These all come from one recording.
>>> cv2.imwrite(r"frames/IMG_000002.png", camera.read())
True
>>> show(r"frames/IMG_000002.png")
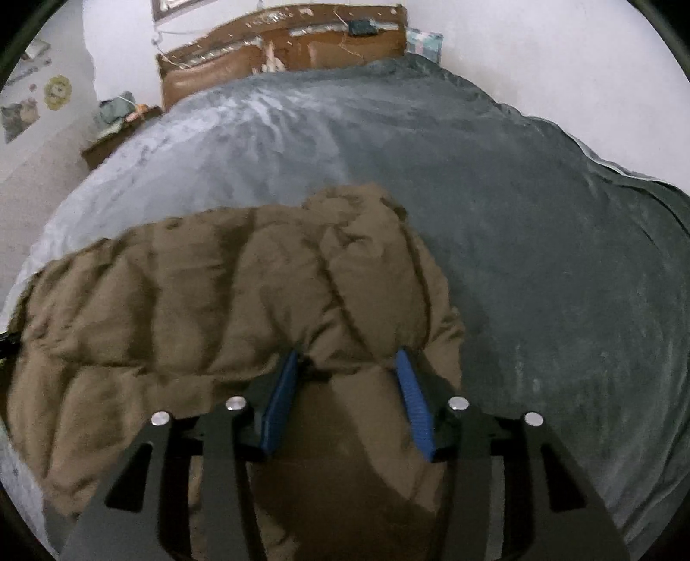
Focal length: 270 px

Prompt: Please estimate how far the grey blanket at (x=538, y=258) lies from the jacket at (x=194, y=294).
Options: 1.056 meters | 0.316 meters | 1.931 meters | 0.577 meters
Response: 0.316 meters

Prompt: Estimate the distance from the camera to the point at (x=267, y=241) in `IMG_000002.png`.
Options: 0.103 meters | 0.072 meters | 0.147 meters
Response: 0.147 meters

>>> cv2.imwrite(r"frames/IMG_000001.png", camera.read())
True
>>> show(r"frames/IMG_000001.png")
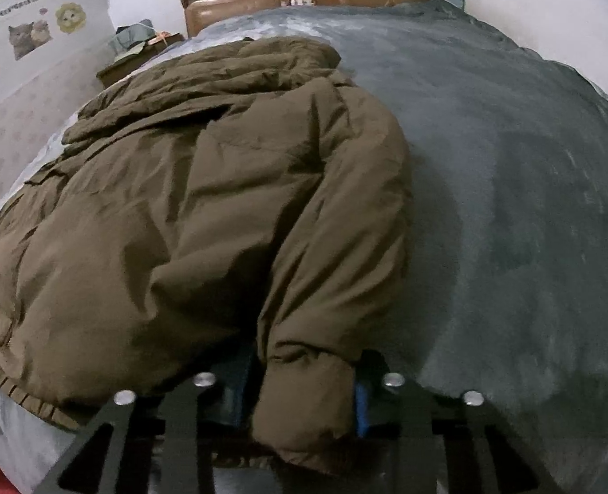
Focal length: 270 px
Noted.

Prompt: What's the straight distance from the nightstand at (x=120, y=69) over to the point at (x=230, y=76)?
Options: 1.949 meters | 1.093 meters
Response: 1.949 meters

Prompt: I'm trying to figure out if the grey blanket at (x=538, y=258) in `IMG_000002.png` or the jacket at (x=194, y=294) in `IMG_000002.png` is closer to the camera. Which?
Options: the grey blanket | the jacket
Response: the jacket

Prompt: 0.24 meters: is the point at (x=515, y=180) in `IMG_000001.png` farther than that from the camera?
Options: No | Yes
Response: No

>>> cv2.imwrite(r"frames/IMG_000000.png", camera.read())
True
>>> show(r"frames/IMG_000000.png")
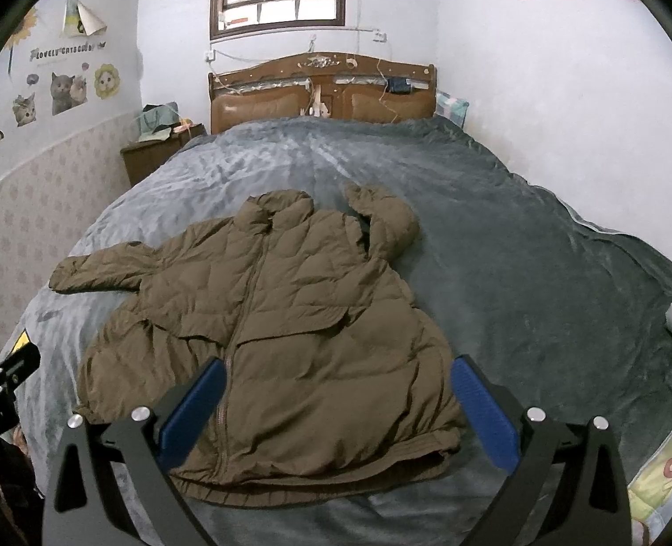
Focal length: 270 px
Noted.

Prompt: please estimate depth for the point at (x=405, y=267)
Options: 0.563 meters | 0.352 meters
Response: 0.563 meters

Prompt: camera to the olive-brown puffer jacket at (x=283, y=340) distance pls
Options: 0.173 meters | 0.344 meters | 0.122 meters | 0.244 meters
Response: 0.344 meters

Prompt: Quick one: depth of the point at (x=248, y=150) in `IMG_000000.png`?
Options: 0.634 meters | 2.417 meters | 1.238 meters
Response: 1.238 meters

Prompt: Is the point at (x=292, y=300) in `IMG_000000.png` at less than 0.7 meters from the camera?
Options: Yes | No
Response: Yes

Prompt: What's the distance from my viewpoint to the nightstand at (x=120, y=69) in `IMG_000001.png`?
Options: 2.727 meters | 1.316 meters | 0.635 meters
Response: 1.316 meters

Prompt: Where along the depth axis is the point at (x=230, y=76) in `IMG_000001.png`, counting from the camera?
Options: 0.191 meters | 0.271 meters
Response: 0.271 meters

